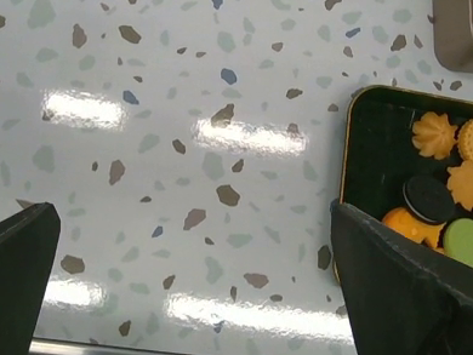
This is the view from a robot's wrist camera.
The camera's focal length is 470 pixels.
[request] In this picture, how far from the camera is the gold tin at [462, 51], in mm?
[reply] 415 millimeters
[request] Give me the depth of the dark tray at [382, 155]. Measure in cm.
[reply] 42.0 centimeters
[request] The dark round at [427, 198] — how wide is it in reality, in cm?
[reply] 4.6 centimeters
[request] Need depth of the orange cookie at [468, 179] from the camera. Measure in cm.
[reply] 41.2 centimeters
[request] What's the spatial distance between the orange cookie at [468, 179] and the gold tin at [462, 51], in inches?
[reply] 4.5 inches
